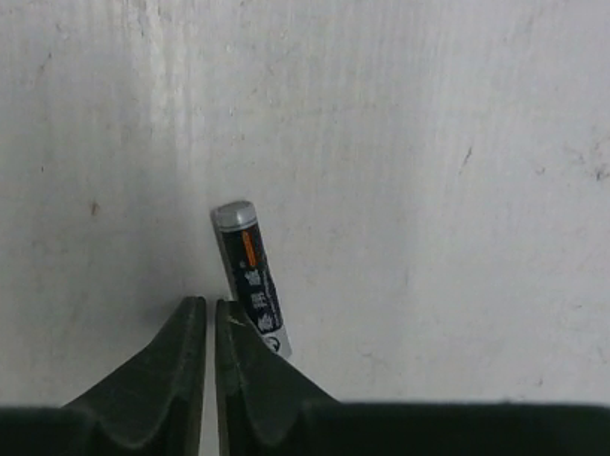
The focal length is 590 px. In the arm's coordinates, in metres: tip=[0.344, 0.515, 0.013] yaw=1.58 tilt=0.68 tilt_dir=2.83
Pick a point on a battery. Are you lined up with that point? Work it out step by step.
Battery: at (233, 219)
Going straight down, the gripper lands at: (206, 311)
Error right in the image ≈ 0.005 m
Error up in the image ≈ 0.025 m
Image right, in the arm's axes = (cos(yaw), sin(yaw)) = (cos(1.58), sin(1.58)) = (-0.009, 1.000)
Image up, in the arm's axes = (-sin(yaw), cos(yaw)) = (-1.000, -0.009)
Move = error right × image right + error up × image up = 0.005 × (-0.009, 1.000) + 0.025 × (-1.000, -0.009) = (-0.025, 0.005) m
New position = tip + move = (0.344, 0.515) + (-0.025, 0.005) = (0.319, 0.520) m
Distance to move = √((-0.025)² + 0.005²) = 0.025 m
Lined up (within 0.02 m)? 0.025 ≥ 0.02, so no
